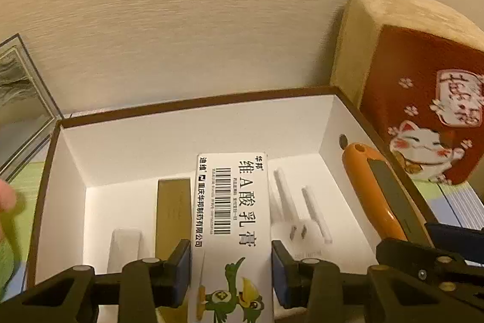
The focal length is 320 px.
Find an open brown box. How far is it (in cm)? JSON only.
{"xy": [47, 197], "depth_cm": 25.7}
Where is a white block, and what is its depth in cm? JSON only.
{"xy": [125, 248], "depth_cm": 28.9}
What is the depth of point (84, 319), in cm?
7.2
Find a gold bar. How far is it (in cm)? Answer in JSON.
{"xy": [172, 206], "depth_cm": 31.0}
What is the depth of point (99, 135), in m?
0.339
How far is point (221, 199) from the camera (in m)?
0.153
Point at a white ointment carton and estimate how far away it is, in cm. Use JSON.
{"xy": [230, 236], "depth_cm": 14.3}
